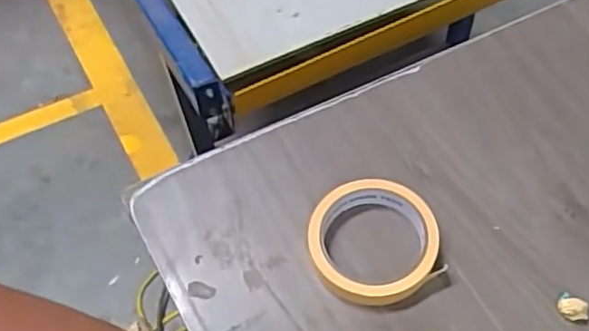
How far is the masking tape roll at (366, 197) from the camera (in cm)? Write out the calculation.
Edges: (307, 242), (441, 242)
Actual size ≈ 10.2 cm
Apparent size = 441 − 307 = 134 px
Focal length ≈ 630 px
Depth = focal length × actual size / apparent size = 630 × 10.2 / 134 = 48.0 cm
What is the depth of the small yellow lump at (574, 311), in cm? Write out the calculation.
Edges: (557, 309), (588, 309)
Actual size ≈ 2.4 cm
Apparent size = 588 − 557 = 31 px
Depth = focal length × actual size / apparent size = 630 × 2.4 / 31 = 48.8 cm
